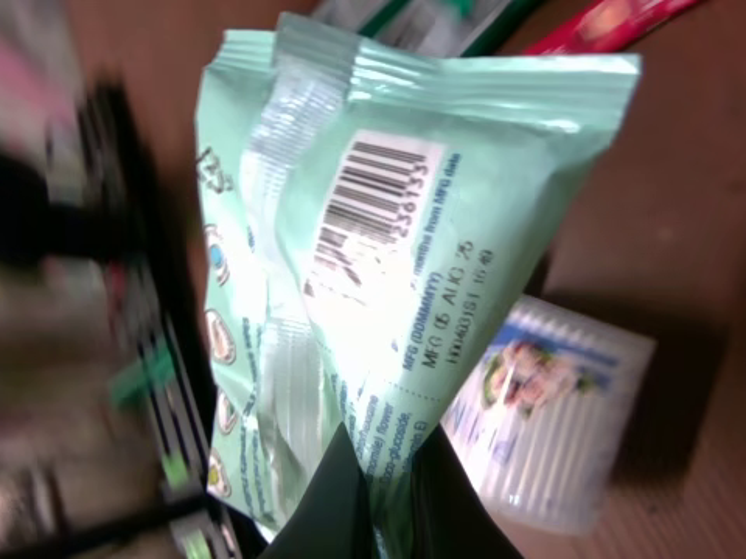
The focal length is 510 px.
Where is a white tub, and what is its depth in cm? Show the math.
Pixel: (549, 404)
Opposite edges: (502, 515), (573, 313)
Size in pixels = sqrt((573 - 502)^2 + (515 - 313)^2) = 214 px
Actual size ≈ 8.5 cm
Depth = focal length * actual size / size in pixels = 510 * 8.5 / 214 = 20.3 cm
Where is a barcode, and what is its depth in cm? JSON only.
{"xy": [383, 194], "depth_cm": 7.8}
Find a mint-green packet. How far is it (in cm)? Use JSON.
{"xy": [355, 264], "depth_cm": 8.1}
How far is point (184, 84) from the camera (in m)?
0.478
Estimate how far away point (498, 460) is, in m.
0.200
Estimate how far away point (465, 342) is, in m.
0.073
